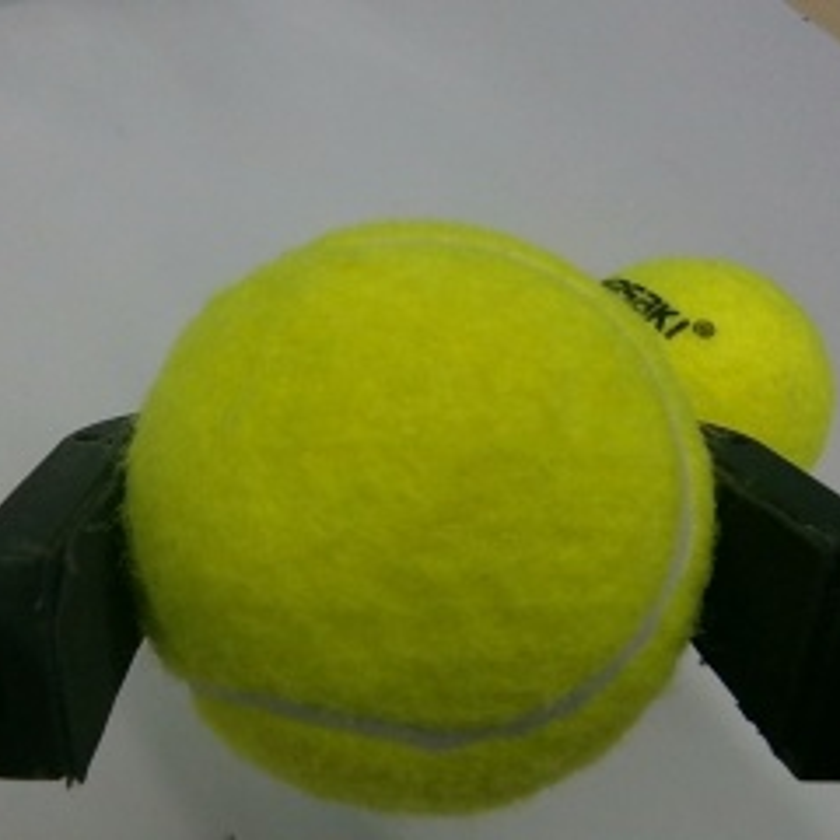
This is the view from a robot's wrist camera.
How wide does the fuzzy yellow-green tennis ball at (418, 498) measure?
5.9 cm
